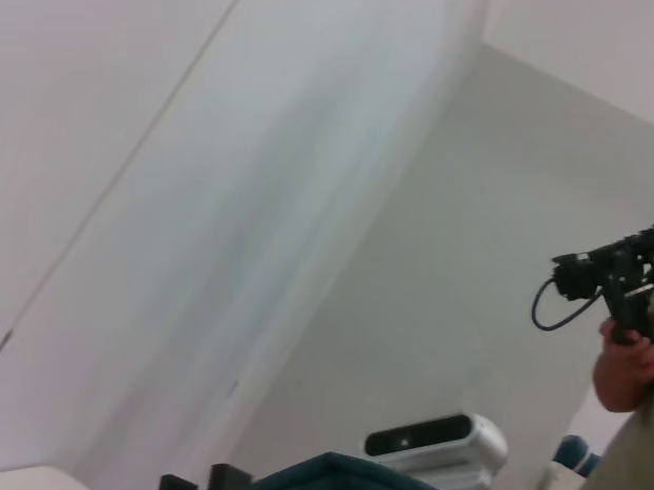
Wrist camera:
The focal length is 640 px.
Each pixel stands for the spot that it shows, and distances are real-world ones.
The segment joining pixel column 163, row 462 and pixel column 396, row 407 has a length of 0.63 meters.
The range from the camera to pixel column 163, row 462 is 1.07 meters.
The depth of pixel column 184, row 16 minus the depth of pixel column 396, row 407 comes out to -1.01 meters.
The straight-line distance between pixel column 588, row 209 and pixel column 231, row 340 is 0.99 meters.
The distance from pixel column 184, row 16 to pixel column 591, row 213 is 1.33 meters.
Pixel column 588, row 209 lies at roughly 1.59 meters from the camera.
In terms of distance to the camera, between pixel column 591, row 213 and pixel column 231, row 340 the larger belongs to pixel column 591, row 213.
